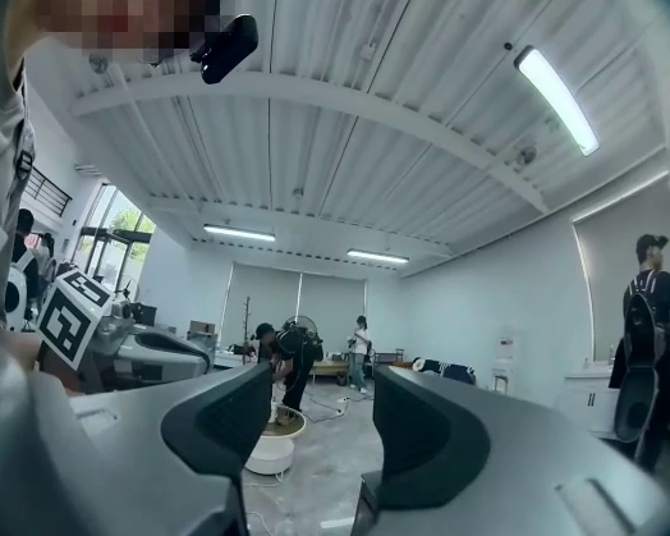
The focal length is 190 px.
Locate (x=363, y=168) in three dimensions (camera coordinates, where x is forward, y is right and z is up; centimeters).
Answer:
(189.3, 30.5, 104.1)

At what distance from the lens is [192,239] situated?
3.93 metres

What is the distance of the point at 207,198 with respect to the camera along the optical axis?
2.43 m

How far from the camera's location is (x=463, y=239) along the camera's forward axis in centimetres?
312.5

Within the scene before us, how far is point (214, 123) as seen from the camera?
1326mm

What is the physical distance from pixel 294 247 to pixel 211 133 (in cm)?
288.7

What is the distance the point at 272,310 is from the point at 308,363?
7.913 feet

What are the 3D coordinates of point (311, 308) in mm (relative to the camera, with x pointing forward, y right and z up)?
(4488, -557, -969)

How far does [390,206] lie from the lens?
2512 millimetres

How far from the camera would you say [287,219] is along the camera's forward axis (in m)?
2.82

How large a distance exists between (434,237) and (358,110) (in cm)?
266.8

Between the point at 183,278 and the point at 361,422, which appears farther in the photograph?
the point at 183,278

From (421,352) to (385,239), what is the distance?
2633 millimetres

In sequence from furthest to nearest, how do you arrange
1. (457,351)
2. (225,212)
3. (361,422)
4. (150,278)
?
(150,278), (457,351), (225,212), (361,422)

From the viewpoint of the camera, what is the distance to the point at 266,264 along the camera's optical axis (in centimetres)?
442.0

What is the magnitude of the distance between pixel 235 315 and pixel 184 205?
103.01 inches

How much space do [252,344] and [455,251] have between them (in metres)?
4.51

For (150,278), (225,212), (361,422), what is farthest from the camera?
(150,278)

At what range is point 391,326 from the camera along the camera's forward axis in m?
4.68

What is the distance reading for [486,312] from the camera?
8.639ft

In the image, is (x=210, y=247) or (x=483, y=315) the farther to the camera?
(x=210, y=247)

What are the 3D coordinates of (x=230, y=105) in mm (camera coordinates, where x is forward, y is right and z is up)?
(1187, -833, 1335)

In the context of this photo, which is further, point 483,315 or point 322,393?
point 322,393
